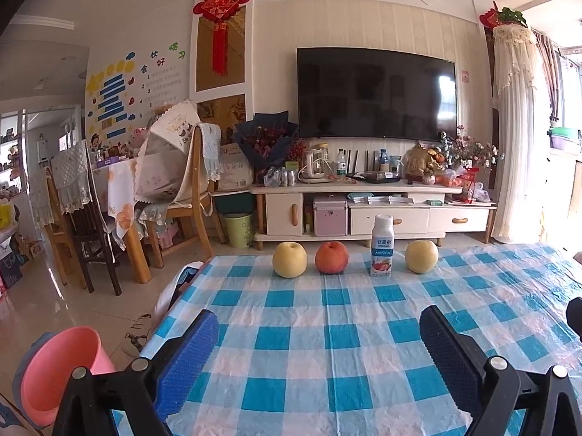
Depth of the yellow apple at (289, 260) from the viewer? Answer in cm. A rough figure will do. 54 cm
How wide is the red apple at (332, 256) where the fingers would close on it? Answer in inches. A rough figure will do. 3 in
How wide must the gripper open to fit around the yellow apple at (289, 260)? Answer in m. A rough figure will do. 0.08 m
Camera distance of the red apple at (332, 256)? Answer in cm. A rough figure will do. 56 cm
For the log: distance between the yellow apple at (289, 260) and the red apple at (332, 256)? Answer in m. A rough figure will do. 0.10 m
